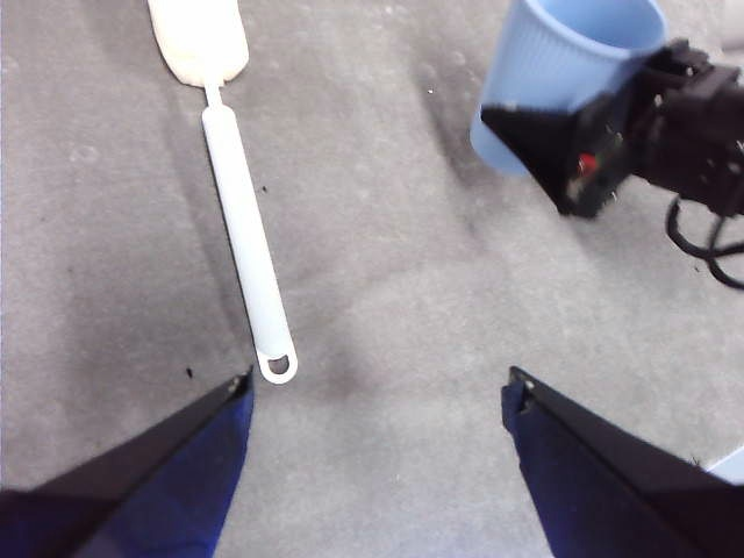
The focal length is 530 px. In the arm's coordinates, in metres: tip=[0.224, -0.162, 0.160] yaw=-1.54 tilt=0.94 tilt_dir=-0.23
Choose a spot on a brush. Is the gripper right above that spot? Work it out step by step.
Brush: at (244, 256)
Where the gripper would land: (280, 486)
Error right in the image ≈ -0.033 m
Error up in the image ≈ 0.110 m
Image right, in the arm's axes = (cos(yaw), sin(yaw)) = (cos(-1.54), sin(-1.54)) = (0.031, -1.000)
Image up, in the arm's axes = (-sin(yaw), cos(yaw)) = (1.000, 0.031)
Move = error right × image right + error up × image up = -0.033 × (0.031, -1.000) + 0.110 × (1.000, 0.031) = (0.109, 0.036) m
Goal = tip + move = (0.224, -0.162) + (0.109, 0.036) = (0.333, -0.126) m
Length of the move = √(0.109² + 0.036²) = 0.115 m
Lined up (within 0.02 m)? 0.115 ≥ 0.02, so no
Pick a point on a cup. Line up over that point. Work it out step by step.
Cup: at (558, 70)
Where the gripper would land: (280, 486)
Error right in the image ≈ 0.104 m
Error up in the image ≈ 0.185 m
Image right, in the arm's axes = (cos(yaw), sin(yaw)) = (cos(-1.54), sin(-1.54)) = (0.031, -1.000)
Image up, in the arm's axes = (-sin(yaw), cos(yaw)) = (1.000, 0.031)
Move = error right × image right + error up × image up = 0.104 × (0.031, -1.000) + 0.185 × (1.000, 0.031) = (0.188, -0.098) m
Goal = tip + move = (0.224, -0.162) + (0.188, -0.098) = (0.412, -0.260) m
Length of the move = √(0.188² + (-0.098)²) = 0.212 m
Already lined up (within 0.02 m)? 0.212 ≥ 0.02, so no
